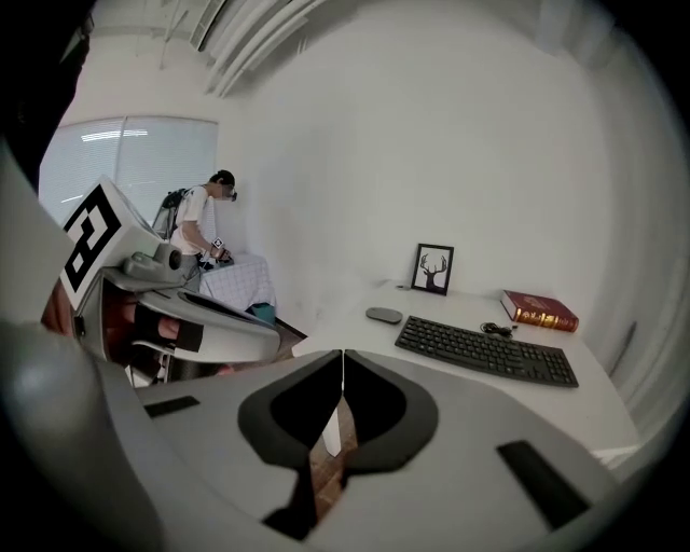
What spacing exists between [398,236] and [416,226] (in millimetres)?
96

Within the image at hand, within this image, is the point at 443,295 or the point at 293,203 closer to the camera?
the point at 443,295

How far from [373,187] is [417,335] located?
2.232ft

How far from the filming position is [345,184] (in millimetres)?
806

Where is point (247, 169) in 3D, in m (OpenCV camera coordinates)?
(-0.990, -1.035, 1.327)

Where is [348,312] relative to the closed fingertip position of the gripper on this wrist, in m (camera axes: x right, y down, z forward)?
(0.015, 0.069, 0.390)

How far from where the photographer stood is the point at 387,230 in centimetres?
75.0

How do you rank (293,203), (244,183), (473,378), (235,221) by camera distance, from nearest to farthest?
(473,378) < (293,203) < (244,183) < (235,221)

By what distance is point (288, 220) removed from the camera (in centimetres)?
113.0

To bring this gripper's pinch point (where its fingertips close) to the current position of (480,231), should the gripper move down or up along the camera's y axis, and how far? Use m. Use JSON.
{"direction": "up", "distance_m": 0.217}

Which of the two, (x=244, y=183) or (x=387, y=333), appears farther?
(x=244, y=183)

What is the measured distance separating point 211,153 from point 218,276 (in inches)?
60.86

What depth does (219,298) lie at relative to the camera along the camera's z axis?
3.872 ft

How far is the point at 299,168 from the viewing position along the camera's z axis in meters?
0.950

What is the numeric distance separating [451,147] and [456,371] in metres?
0.770

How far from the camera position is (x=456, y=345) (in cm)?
30.3

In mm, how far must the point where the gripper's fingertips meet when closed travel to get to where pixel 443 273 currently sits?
647

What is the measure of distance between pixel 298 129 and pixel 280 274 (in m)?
1.129

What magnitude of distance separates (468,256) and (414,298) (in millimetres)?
291

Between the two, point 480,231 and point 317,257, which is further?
point 317,257

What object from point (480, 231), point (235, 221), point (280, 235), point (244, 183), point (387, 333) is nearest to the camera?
point (387, 333)

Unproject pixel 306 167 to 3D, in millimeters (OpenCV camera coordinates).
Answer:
(-250, -669, 916)

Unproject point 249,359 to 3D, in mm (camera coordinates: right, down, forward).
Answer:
(-69, 62, 99)

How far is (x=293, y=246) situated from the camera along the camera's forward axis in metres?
1.171

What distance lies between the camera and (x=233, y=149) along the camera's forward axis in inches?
54.66

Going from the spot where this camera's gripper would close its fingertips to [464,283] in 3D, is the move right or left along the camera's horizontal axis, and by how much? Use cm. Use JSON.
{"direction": "right", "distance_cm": 50.7}

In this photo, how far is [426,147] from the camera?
546mm
